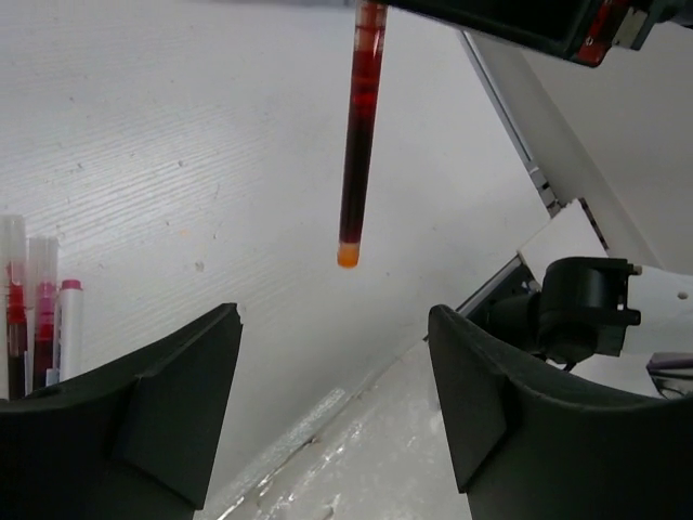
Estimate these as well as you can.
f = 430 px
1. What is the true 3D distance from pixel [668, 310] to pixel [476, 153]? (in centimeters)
29.0 centimeters
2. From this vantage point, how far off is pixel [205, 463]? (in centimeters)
11.3 centimeters
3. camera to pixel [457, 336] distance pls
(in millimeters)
110 millimeters
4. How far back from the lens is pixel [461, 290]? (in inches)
18.3 inches
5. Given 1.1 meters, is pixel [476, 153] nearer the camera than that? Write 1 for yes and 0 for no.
1
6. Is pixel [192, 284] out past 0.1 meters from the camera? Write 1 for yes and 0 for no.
1
